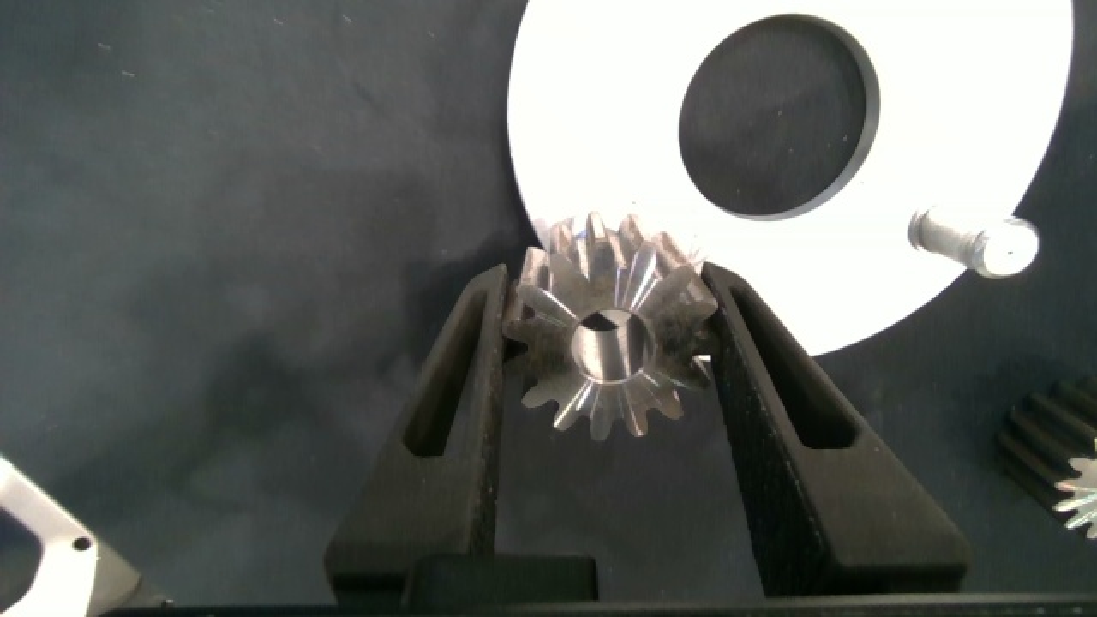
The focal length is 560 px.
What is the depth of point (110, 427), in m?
0.192
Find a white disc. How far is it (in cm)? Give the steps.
Position in the image: (935, 129)
Endpoints: (516, 177), (1031, 177)
Apparent span = 1031 - 516 = 515 px
Real span: about 13.2 cm
Distance from the camera = focal length * real span / apparent span = 560 * 13.2 / 515 = 14.4 cm
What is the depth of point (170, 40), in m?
0.144
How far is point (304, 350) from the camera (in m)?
0.177
